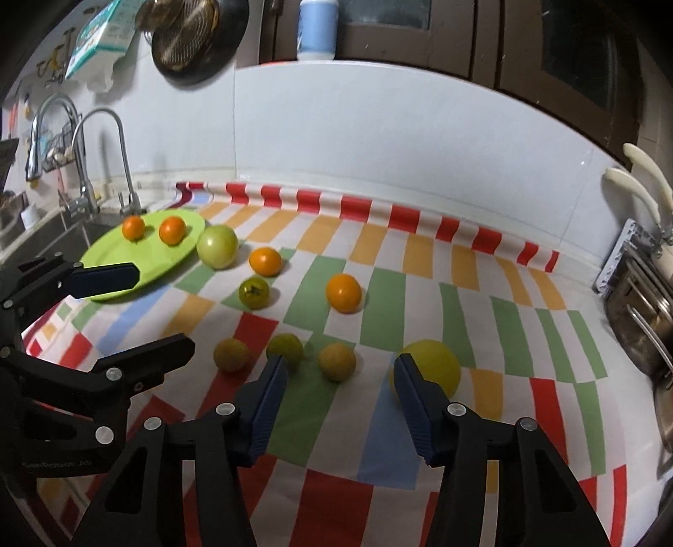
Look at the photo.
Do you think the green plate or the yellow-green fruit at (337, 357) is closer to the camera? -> The yellow-green fruit.
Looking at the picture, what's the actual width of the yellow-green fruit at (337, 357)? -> 3 cm.
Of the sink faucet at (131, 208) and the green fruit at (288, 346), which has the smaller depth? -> The green fruit.
